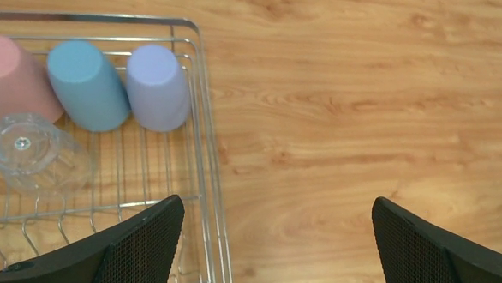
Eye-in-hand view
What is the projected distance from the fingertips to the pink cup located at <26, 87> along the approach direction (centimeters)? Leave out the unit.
19.3
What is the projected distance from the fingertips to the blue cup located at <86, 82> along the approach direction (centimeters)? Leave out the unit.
19.5
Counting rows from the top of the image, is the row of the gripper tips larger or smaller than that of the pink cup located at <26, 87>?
larger
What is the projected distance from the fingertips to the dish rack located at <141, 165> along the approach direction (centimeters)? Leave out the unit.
20.2
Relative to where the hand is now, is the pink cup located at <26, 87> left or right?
left
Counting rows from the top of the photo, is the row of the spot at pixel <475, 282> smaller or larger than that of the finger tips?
larger
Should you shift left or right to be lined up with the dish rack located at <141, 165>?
left
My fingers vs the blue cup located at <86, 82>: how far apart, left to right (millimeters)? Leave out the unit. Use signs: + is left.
199
